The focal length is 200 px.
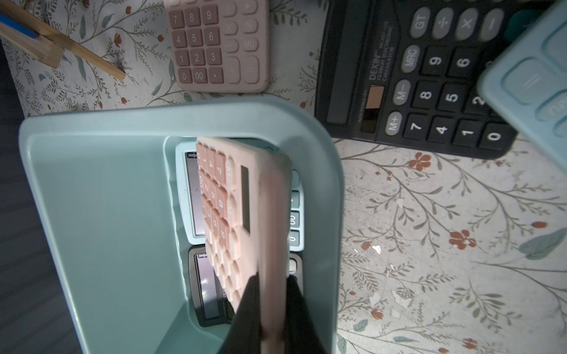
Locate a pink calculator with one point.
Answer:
(245, 208)

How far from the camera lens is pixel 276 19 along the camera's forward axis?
0.194 metres

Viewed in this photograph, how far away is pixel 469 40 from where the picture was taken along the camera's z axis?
5.34 inches

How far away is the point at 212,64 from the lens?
21.0 cm

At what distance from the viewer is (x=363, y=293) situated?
22.6 cm

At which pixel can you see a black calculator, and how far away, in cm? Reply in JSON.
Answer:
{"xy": [414, 91], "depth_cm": 14.9}

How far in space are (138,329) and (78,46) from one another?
1.016ft

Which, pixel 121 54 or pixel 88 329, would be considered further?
pixel 121 54

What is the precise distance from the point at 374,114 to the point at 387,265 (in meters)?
0.149

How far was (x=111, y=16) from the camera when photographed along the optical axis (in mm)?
270

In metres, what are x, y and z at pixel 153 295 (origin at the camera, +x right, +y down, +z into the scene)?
(-0.142, 0.133, 0.233)

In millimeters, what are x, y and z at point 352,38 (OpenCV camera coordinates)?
(58, -94, 148)

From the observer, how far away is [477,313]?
0.188 metres

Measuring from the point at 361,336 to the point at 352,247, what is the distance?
11.0 cm

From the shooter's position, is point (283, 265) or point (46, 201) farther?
point (46, 201)

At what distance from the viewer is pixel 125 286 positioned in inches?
8.05

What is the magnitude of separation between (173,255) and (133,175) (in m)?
0.111

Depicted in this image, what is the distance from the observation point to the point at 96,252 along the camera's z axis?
179mm

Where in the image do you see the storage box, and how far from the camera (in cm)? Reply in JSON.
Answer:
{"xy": [183, 113], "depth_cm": 8.0}

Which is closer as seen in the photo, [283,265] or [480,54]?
[283,265]
